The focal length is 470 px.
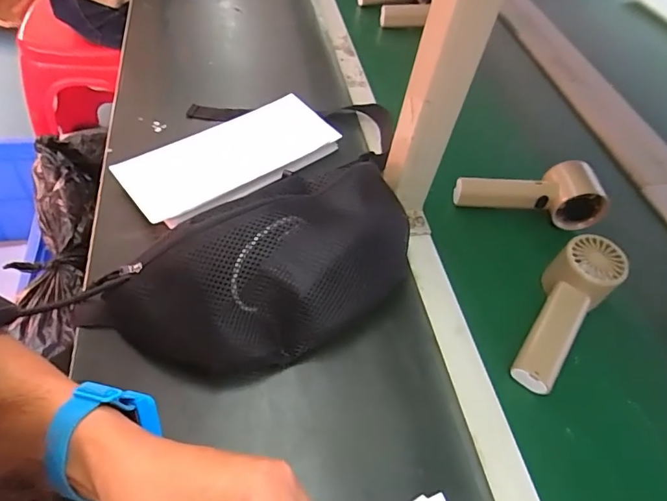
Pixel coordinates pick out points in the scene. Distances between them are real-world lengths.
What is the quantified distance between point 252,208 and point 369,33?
52.4cm

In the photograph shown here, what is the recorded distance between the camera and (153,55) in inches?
27.69

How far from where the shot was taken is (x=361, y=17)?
2.624 ft

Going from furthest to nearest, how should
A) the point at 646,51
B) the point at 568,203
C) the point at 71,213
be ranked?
the point at 646,51 > the point at 71,213 > the point at 568,203

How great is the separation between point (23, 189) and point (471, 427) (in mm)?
1160

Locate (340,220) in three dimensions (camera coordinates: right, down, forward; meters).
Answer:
(0.006, -0.026, 0.410)

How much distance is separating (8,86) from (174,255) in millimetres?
1769

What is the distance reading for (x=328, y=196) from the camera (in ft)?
1.353

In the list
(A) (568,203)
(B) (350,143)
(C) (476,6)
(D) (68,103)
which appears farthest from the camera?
(D) (68,103)

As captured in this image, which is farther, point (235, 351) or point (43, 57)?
point (43, 57)

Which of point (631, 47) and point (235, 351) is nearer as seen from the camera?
point (235, 351)

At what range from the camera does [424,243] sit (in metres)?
0.485

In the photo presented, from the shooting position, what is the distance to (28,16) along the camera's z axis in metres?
1.780

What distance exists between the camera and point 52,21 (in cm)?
177.2

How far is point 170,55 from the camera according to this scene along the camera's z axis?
710mm

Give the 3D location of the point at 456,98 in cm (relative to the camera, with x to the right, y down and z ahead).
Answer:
(10.3, -12.7, 39.4)

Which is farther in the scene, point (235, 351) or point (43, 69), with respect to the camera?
point (43, 69)

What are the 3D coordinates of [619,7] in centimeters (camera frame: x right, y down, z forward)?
(62.4, -52.9, 102.5)

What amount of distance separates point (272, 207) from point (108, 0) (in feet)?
2.819

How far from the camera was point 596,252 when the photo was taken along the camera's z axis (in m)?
0.439

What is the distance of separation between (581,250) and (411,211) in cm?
16.7

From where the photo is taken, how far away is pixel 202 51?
718mm

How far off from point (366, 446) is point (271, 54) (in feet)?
1.937
